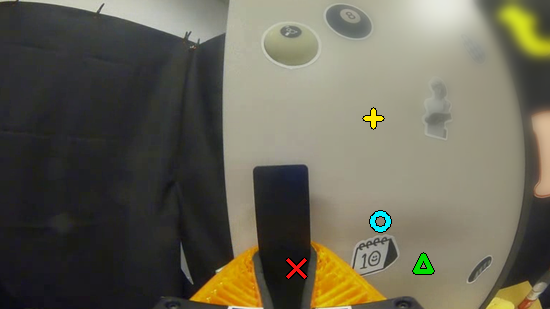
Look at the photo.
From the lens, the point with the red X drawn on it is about 4.8 in away.
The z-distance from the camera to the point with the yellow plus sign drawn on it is 6.5 in.
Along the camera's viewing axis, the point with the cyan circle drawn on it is 6.4 in out.
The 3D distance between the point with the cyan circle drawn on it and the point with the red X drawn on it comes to 3.2 in.
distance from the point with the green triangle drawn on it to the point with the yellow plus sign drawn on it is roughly 6.3 in
